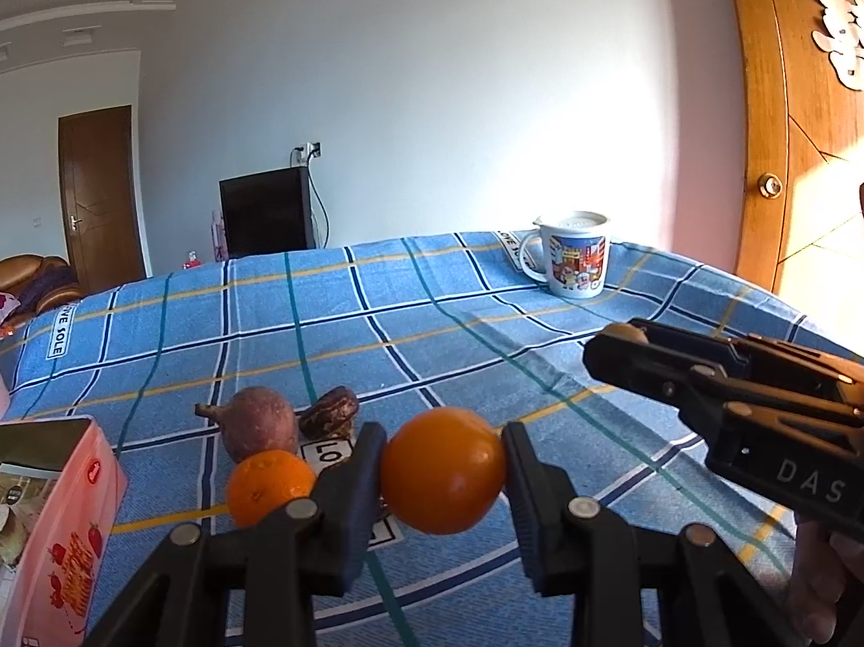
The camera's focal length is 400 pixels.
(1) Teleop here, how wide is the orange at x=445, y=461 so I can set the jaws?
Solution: about 3.3 centimetres
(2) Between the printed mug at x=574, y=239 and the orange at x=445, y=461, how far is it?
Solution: about 39.8 centimetres
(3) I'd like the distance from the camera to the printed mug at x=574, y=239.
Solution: about 43.7 centimetres
